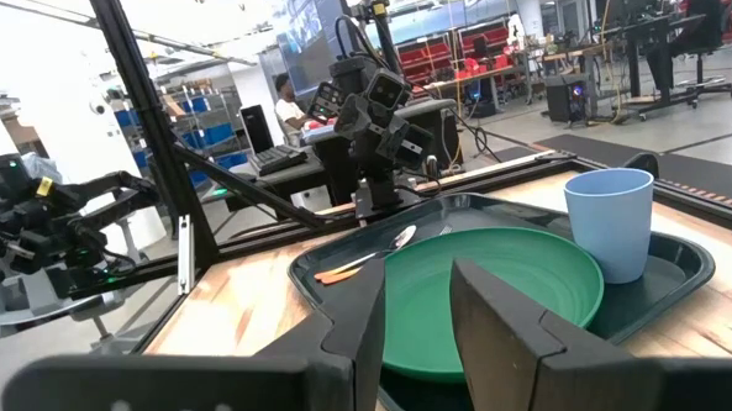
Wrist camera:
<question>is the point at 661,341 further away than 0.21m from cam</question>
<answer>yep</answer>
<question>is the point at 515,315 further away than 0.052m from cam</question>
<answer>yep</answer>
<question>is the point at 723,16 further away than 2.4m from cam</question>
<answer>yep</answer>
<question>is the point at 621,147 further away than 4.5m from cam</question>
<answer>nope</answer>
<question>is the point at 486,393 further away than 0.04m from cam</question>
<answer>yep</answer>
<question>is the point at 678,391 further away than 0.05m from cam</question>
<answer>nope</answer>
